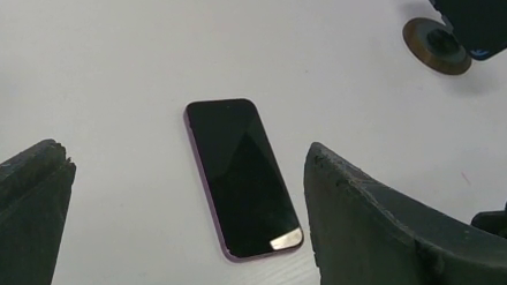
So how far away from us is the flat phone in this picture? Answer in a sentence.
The camera sees the flat phone at a depth of 0.427 metres.
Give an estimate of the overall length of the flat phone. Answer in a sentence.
In real life, the flat phone is about 0.146 metres long.
